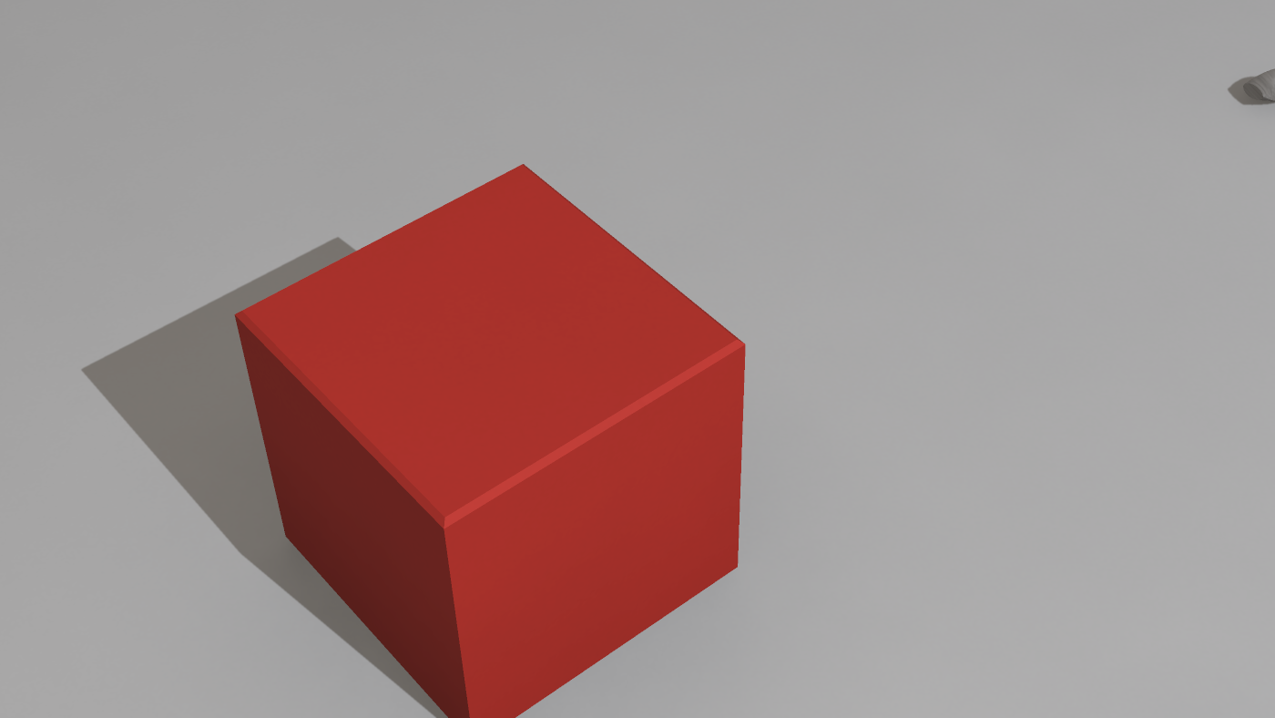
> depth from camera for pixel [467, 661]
Its depth is about 267 millimeters.
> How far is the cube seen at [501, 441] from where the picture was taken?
Around 254 millimeters.
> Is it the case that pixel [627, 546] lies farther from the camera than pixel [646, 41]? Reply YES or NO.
NO
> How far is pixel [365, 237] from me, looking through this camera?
Estimated at 361 millimeters.
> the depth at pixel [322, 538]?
The depth is 292 millimeters.
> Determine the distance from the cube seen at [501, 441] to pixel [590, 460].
That's roughly 13 millimeters.
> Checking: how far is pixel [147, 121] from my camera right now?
The depth is 386 millimeters.
